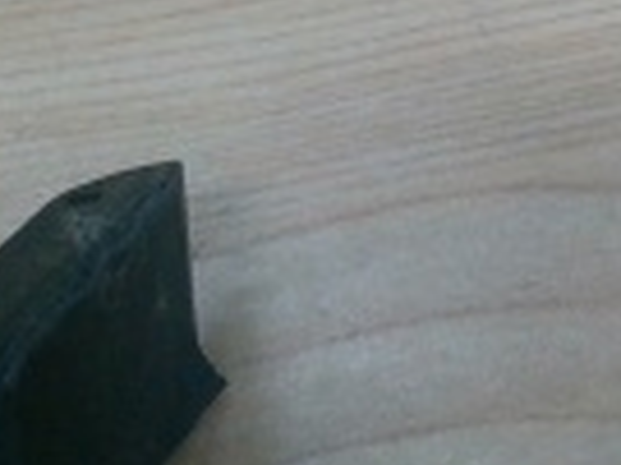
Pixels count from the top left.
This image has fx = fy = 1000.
depth from camera for the spot at pixel (x=255, y=75)
(1) 18.9cm
(2) 12.0cm
(2)

What's the camera depth reading for the spot at pixel (x=296, y=439)?
(1) 10.0cm
(2) 6.0cm
(1)

Okay, the spot at pixel (x=388, y=384) versus the spot at pixel (x=177, y=34): which one's closer to the camera?
(1) the spot at pixel (x=388, y=384)
(2) the spot at pixel (x=177, y=34)
(1)

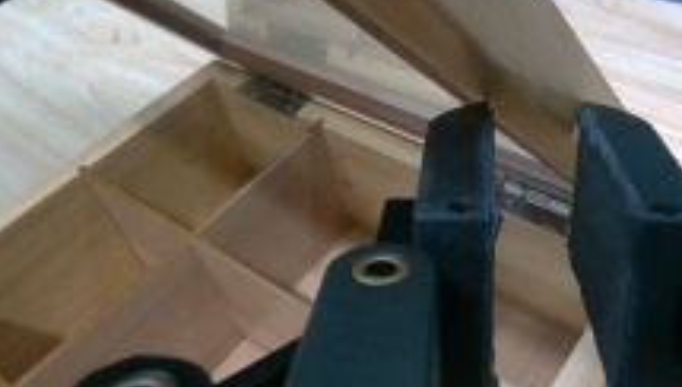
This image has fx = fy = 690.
depth from camera for the spot at pixel (x=17, y=350)
(1) 6.8cm
(2) 14.5cm
(3) 31.0cm
(3)

What's the camera depth reading for the spot at pixel (x=429, y=245)?
(1) 3.6cm
(2) 15.7cm
(3) 7.5cm
(4) 32.8cm
(3)

Okay, the spot at pixel (x=17, y=122) versus the spot at pixel (x=160, y=309): which one's closer to the camera?
(1) the spot at pixel (x=17, y=122)
(2) the spot at pixel (x=160, y=309)
(2)

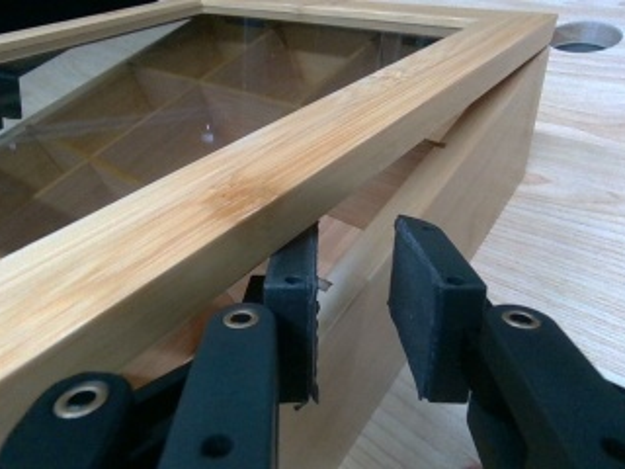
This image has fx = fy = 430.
depth from camera for the spot at pixel (x=342, y=421)
(1) 13.2cm
(2) 7.0cm
(1)

What's the camera depth reading for the spot at pixel (x=559, y=42)?
(1) 55.1cm
(2) 33.3cm
(2)

Okay, the spot at pixel (x=120, y=239) versus the spot at pixel (x=348, y=376): which one's closer to the camera?
(1) the spot at pixel (x=348, y=376)
(2) the spot at pixel (x=120, y=239)
(2)

